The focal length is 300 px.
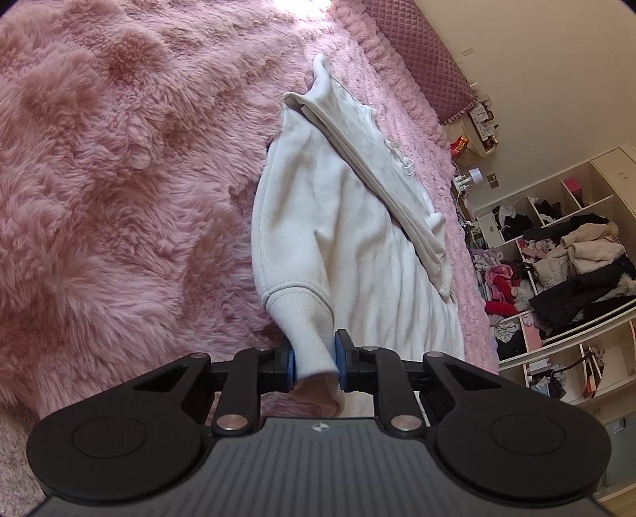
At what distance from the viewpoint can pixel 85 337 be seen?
0.081 metres

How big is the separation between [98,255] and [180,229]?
45mm

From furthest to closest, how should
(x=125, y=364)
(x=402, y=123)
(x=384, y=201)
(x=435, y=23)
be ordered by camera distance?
(x=435, y=23), (x=402, y=123), (x=384, y=201), (x=125, y=364)

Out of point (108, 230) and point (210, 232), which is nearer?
point (108, 230)

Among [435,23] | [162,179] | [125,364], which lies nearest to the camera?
[125,364]

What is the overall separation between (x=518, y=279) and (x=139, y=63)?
107.30 inches

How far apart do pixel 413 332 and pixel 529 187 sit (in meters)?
3.083

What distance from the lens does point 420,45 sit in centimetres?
154.4

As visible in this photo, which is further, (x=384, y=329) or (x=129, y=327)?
(x=384, y=329)

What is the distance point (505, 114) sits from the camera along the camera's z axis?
1.979 m

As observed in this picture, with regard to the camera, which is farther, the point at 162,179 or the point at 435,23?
the point at 435,23

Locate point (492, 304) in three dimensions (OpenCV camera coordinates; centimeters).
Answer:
(137.0, 32.4, 205.3)

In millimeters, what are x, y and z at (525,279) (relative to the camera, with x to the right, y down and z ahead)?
(1800, 139, 2140)

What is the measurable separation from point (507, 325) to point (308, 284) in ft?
7.802

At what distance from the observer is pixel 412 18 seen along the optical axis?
1425mm

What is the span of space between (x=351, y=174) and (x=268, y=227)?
19.0 cm

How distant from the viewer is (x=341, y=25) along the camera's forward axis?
1130 mm

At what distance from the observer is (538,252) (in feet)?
7.011

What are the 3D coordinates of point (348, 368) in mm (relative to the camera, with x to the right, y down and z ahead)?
(10, 36, 99)

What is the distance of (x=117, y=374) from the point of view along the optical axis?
8.8 centimetres

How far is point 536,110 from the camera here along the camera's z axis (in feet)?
6.041

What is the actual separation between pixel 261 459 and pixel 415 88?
2.115 meters

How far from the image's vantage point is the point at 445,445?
0.160 ft
